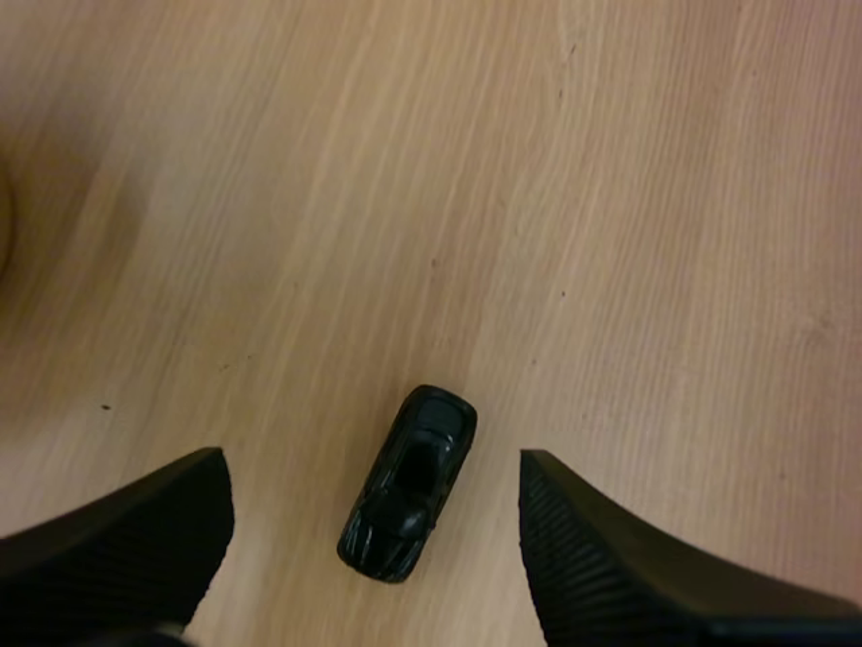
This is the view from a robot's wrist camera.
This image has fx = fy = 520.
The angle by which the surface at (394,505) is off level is 10°.
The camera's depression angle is 79°.
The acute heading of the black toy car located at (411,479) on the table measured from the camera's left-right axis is 64°.
